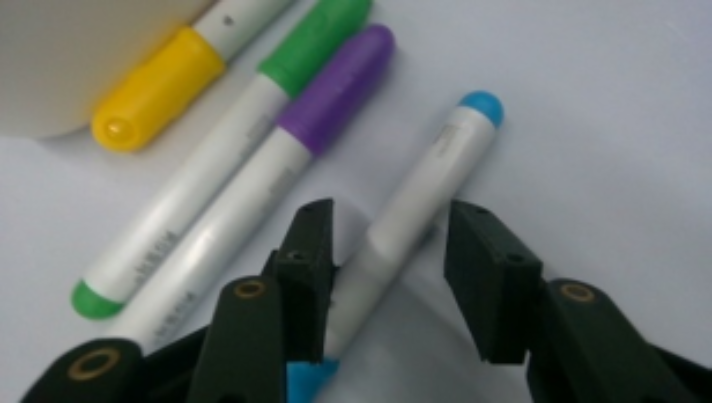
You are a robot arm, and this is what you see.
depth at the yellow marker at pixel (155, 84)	11.7 centimeters.
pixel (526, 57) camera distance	12.6 centimeters.
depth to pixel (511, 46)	12.7 centimeters.
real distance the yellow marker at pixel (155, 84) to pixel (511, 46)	12.1 centimeters.
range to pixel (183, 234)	11.1 centimeters.
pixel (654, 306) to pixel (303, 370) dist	10.4 centimeters.
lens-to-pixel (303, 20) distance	12.1 centimeters.
